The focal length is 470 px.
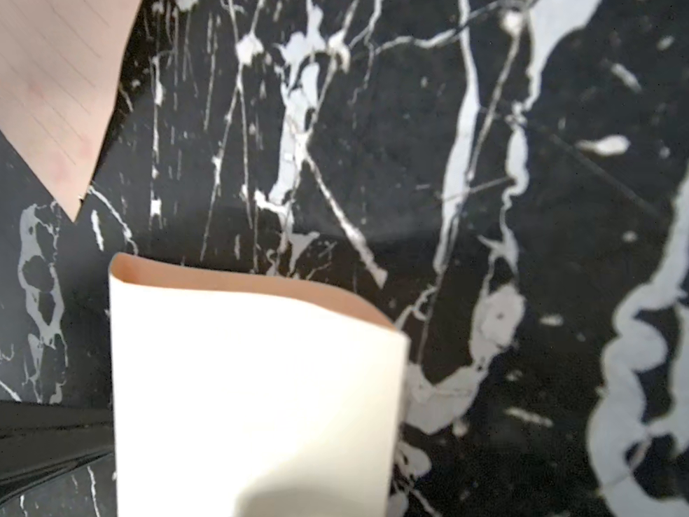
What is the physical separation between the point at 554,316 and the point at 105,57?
0.376ft

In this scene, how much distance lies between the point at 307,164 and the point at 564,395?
63 millimetres

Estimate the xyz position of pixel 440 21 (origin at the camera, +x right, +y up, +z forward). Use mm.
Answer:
(16, 39, 86)

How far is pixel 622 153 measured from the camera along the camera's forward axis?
0.252 feet

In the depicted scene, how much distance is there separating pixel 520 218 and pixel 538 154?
1.0 centimetres

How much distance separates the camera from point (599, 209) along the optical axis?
0.079m

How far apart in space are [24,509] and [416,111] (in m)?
0.191

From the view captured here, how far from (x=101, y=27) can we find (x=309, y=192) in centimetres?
6.7

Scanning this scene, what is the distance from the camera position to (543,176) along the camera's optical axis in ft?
0.267

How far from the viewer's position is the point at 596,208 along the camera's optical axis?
79mm

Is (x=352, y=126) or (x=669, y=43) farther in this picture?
(x=352, y=126)

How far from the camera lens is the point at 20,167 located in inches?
5.73

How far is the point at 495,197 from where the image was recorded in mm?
85

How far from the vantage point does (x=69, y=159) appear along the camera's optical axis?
132 millimetres

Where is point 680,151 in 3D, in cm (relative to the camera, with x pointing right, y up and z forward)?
(4.8, 1.4, 7.4)

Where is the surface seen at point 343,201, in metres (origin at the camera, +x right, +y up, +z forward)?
(-0.001, 0.011, 0.097)

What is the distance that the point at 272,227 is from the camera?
0.105m

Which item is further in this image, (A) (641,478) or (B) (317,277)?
(B) (317,277)

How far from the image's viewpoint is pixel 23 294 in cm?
15.1

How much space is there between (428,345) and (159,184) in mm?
77
